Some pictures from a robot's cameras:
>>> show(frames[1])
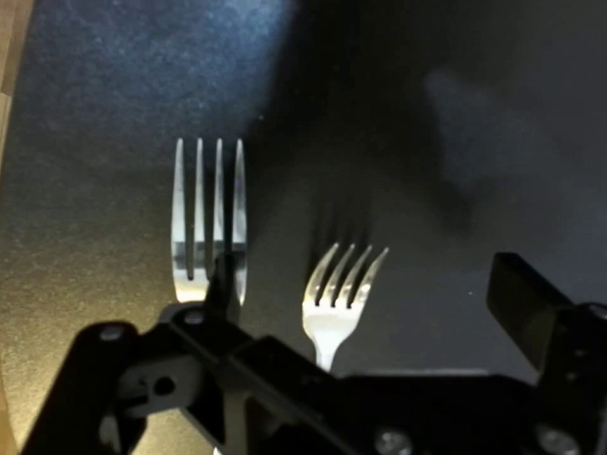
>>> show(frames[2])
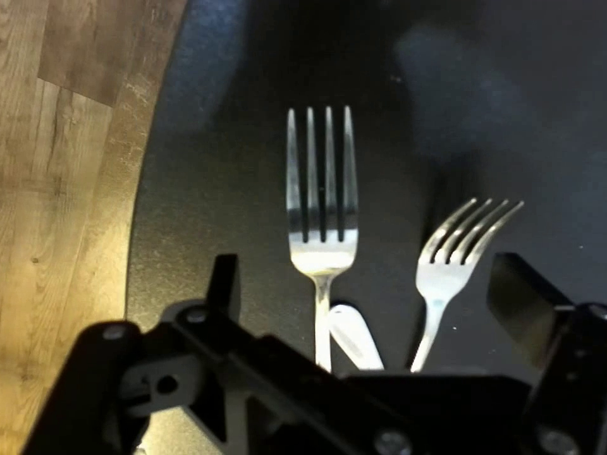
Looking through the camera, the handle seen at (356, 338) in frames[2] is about 223 mm away.
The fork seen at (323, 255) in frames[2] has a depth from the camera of 177 mm.
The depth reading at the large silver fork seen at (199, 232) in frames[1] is 169 mm.
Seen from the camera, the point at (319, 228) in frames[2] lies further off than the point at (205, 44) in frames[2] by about 24 mm.
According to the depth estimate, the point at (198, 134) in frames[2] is 165 mm from the camera.
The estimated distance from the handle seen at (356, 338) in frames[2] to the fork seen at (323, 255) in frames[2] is 65 mm.
